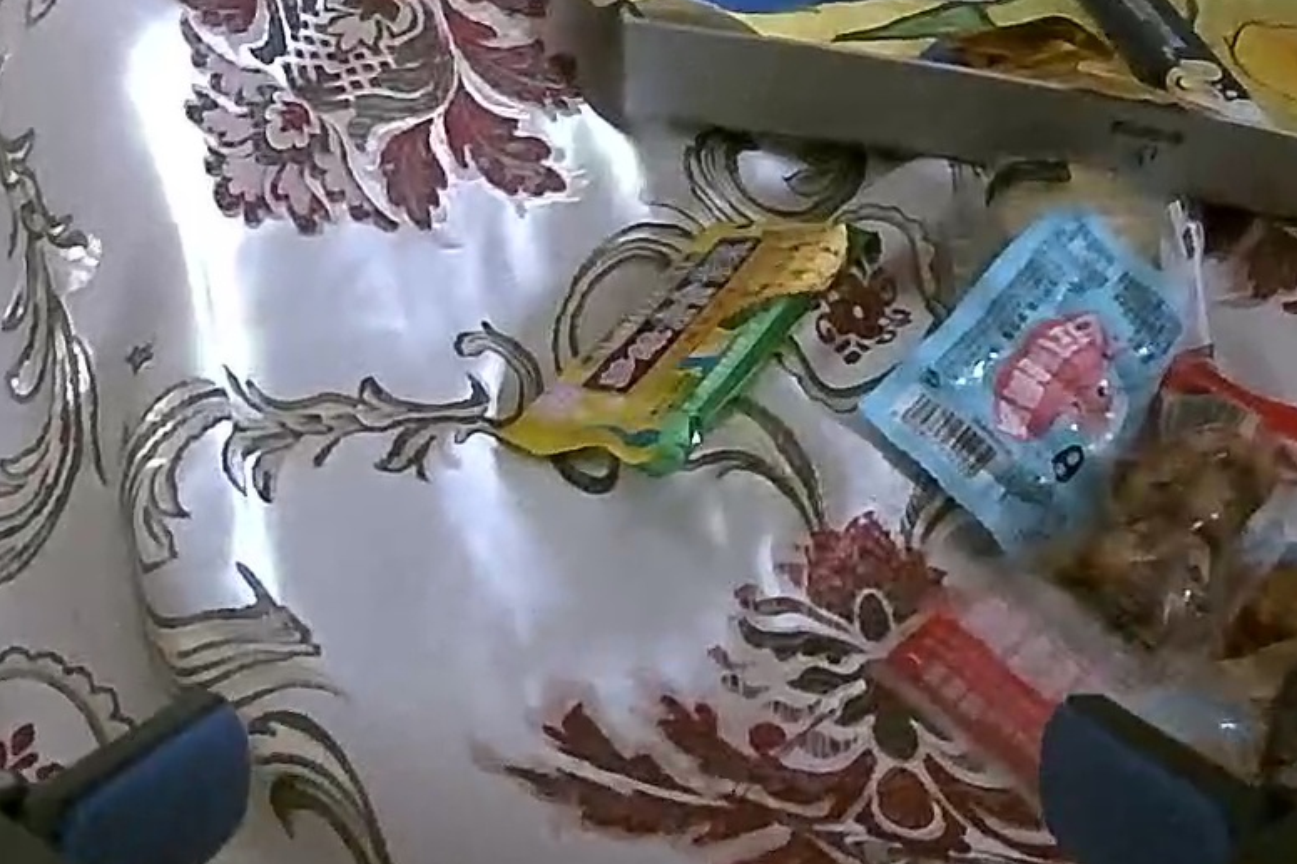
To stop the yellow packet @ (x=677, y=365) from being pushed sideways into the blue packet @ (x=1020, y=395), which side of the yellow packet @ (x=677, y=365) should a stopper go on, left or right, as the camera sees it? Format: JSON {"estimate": "right"}
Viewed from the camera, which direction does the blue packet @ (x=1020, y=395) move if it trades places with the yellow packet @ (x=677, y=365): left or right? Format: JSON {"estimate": "left"}
